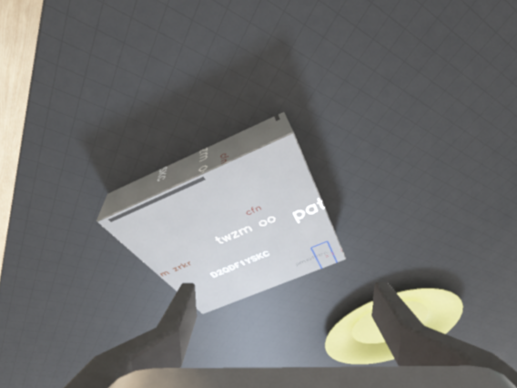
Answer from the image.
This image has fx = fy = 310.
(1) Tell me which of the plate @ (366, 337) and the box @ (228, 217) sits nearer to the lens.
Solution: That's the box.
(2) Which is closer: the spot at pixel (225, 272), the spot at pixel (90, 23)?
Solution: The spot at pixel (90, 23) is in front.
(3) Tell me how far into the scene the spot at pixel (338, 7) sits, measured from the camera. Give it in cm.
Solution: Somewhere near 18.0 centimetres.
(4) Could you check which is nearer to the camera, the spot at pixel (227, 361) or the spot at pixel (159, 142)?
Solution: The spot at pixel (159, 142) is closer to the camera.
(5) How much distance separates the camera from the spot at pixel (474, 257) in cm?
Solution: The spot at pixel (474, 257) sits about 36.3 centimetres away.
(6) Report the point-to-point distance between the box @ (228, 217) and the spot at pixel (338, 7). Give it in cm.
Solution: I get 15.3 centimetres.
